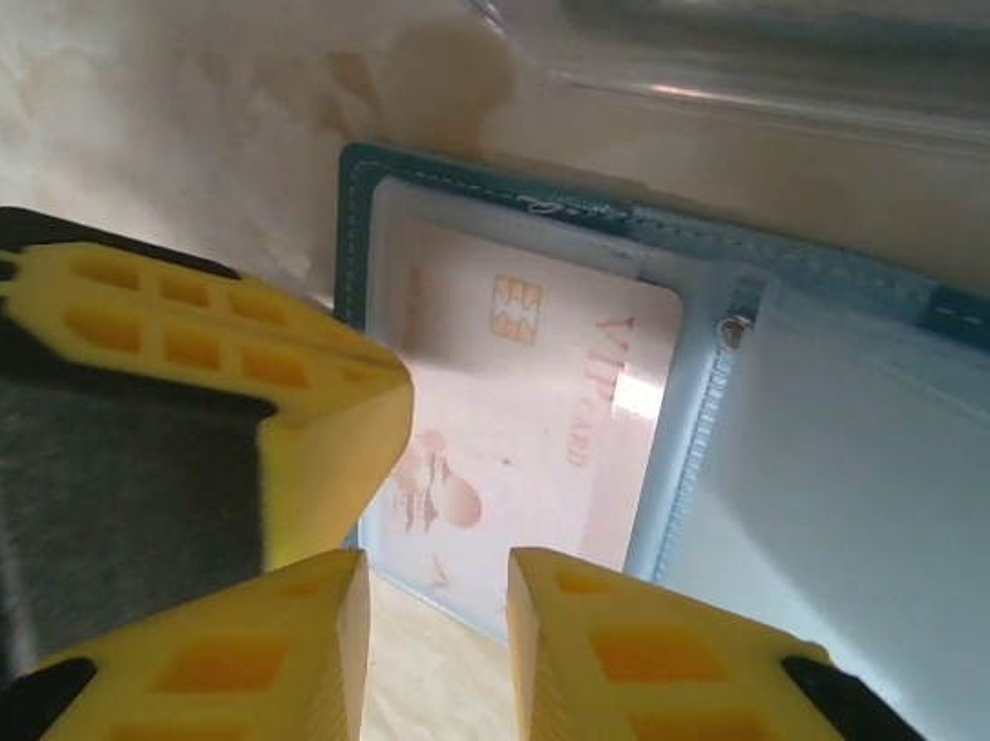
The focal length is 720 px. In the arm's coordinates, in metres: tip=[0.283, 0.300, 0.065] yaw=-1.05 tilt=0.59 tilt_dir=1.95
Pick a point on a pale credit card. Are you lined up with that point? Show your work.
Pale credit card: at (537, 356)
Spot straight below the gripper: (572, 436)
Gap right in the image: about -0.007 m
Gap up in the image: about 0.013 m
Image right, in the arm's axes = (cos(yaw), sin(yaw)) = (cos(-1.05), sin(-1.05)) = (0.498, -0.867)
Image up, in the arm's axes = (-sin(yaw), cos(yaw)) = (0.867, 0.498)
Move = gap right * image right + gap up * image up = -0.007 * (0.498, -0.867) + 0.013 * (0.867, 0.498) = (0.008, 0.013) m
Goal = tip + move = (0.283, 0.300) + (0.008, 0.013) = (0.291, 0.313) m
Distance to move = sqrt(0.008^2 + 0.013^2) = 0.015 m
Lined up (within 0.02 m)? 0.015 < 0.02, so yes
